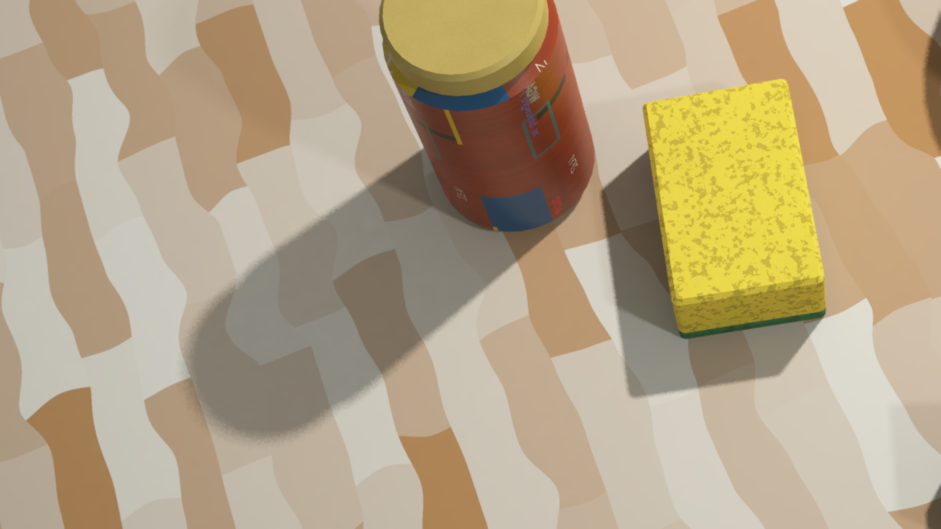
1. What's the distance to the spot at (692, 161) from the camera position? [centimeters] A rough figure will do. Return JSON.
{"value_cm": 79}
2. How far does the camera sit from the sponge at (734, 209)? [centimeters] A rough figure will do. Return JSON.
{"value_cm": 78}
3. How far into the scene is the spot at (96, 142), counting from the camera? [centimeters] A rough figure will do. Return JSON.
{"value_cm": 90}
